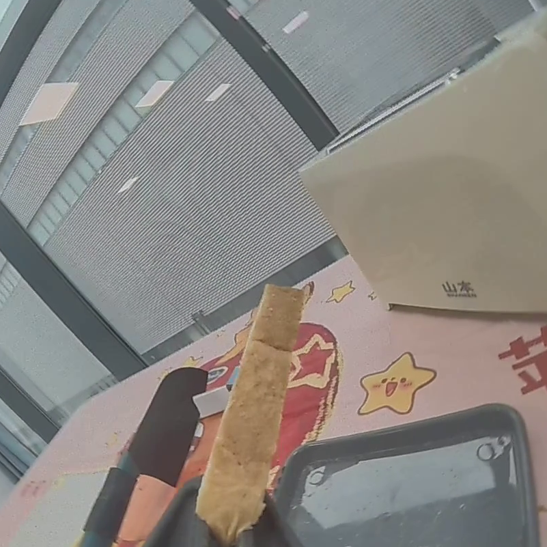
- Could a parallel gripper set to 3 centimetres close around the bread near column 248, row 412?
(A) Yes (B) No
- (A)
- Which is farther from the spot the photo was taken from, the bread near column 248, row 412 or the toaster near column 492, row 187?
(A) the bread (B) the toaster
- (B)
